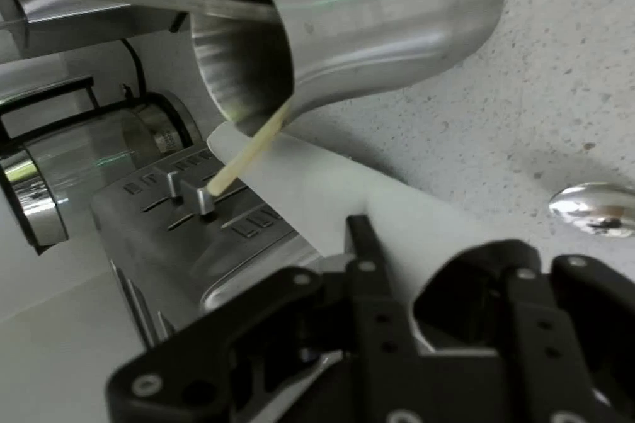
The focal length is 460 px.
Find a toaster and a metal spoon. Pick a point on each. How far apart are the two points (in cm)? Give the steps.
Toaster: pixel (176, 221), depth ~ 35.8 cm
Metal spoon: pixel (603, 208), depth ~ 25.1 cm
Difference across the image ~ 25.8 cm
Depth difference = 35.8 - 25.1 = 10.7 cm
Straight-line distance = sqrt(difference across the image**2 + depth difference**2) = sqrt(25.8**2 + 10.7**2) = 27.9 cm
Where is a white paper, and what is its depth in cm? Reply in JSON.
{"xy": [409, 221], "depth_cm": 14.8}
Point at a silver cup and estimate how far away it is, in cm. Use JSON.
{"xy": [383, 27], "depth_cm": 22.2}
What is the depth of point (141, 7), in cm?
44.5
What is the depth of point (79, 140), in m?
0.623
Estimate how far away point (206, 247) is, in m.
0.320
